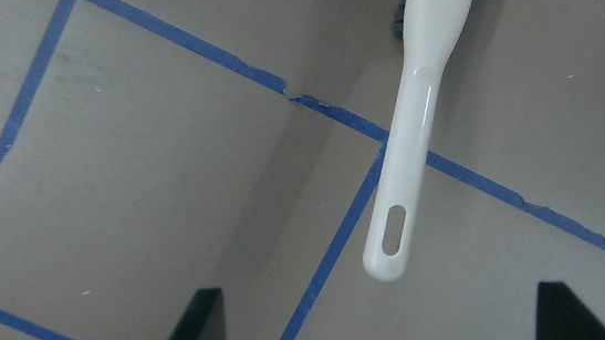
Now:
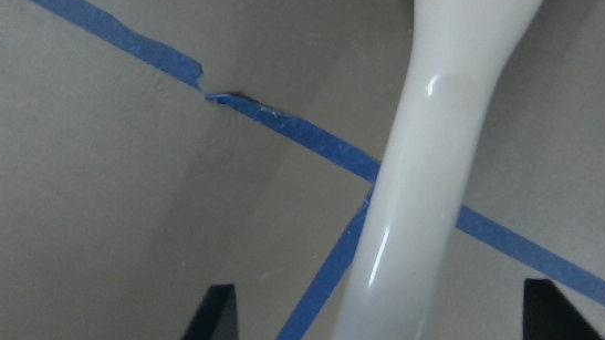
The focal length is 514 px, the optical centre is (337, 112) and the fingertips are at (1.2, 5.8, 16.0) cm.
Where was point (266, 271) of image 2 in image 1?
[322, 202]
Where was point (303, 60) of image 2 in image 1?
[342, 75]
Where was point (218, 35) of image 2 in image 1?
[295, 64]
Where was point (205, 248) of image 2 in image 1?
[287, 189]
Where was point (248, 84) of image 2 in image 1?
[312, 90]
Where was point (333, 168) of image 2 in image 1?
[360, 136]
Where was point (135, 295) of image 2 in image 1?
[244, 222]
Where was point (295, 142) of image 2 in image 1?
[339, 122]
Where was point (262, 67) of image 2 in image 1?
[320, 80]
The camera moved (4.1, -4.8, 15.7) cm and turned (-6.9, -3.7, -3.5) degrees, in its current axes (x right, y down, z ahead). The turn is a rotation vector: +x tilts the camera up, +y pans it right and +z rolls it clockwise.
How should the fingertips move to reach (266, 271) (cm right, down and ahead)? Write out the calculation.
In image 1: (322, 202)
Lens distortion: small
Without the rotation = (322, 202) rotated by (6.9, 3.7, 3.5) degrees = (352, 139)
Parallax in y = 139 - 271 = -132 px
Pixels from centre = 139 - 112 = 27 px
Depth = (focal length * move down - pixels from centre * move ahead) / parallax = (514 * (-4.8) - 27 * 15.7) / (-132) = (-2467.2 - 423.9) / (-132) = -2891.1 / (-132) = 21.9 cm
Right of the camera = (x - centre x) * depth / focal length = (266 - 337) * 21.9 / 514 = -3.0 cm
Down from the camera = (y - centre y) * depth / focal length = (271 - 112) * 21.9 / 514 = 6.8 cm
From the fingertips = (right, down, depth) - fingertips = (-3.0, 6.8, 21.9) - (1.2, 5.8, 16.0) = (-4.2, 1.0, 5.9) cm
Is that point where the fingertips would close? no
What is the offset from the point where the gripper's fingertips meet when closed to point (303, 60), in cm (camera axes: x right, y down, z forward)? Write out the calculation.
In image 1: (342, 75)
Lens distortion: small
Without the rotation = (342, 75) rotated by (6.9, 3.7, 3.5) degrees = (380, 13)
Parallax in x = 380 - 303 = 77 px
Pixels from centre = 380 - 337 = 43 px
Depth = (focal length * move right - pixels from centre * move ahead) / parallax = (514 * 4.1 - 43 * 15.7) / 77 = (2107.4 - 675.1) / 77 = 1432.3 / 77 = 18.6 cm
Right of the camera = (x - centre x) * depth / focal length = (303 - 337) * 18.6 / 514 = -1.2 cm
Down from the camera = (y - centre y) * depth / focal length = (60 - 112) * 18.6 / 514 = -1.9 cm
From the fingertips = (right, down, depth) - fingertips = (-1.2, -1.9, 18.6) - (1.2, 5.8, 16.0) = (-2.4, -7.7, 2.6) cm
Is that point where the fingertips would close? no
